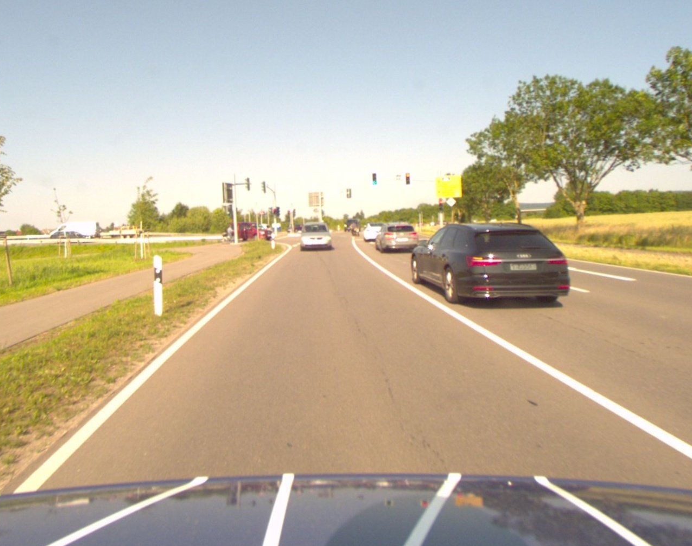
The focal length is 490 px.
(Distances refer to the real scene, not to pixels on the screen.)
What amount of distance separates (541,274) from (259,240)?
33.5m

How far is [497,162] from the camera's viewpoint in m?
55.7

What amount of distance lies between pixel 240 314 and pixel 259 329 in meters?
1.43

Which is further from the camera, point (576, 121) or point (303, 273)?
point (576, 121)

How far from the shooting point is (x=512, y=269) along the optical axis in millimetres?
7629

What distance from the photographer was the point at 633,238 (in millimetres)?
31138

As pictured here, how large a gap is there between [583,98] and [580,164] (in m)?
4.66

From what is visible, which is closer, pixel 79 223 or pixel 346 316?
pixel 346 316

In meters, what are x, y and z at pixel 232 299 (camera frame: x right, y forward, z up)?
(-2.60, 10.76, -0.58)

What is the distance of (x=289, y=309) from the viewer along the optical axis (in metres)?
9.52

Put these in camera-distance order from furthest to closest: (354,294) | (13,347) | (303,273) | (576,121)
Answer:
(576,121) → (303,273) → (354,294) → (13,347)

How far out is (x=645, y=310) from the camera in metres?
9.29

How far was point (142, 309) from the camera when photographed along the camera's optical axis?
31.9 ft

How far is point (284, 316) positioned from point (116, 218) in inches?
2979

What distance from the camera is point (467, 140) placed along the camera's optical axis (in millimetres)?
54186

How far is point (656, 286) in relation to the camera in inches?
495

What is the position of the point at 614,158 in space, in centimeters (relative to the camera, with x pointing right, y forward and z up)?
(1846, 3661, 820)

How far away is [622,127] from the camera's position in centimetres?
3281

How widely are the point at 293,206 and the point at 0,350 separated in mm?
49263

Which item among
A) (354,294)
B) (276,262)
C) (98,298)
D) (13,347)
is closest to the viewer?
(13,347)

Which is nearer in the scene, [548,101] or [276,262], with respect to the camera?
[276,262]

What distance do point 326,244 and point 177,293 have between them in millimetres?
16437

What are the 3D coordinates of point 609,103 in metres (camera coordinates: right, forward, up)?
(17.08, 34.10, 11.34)
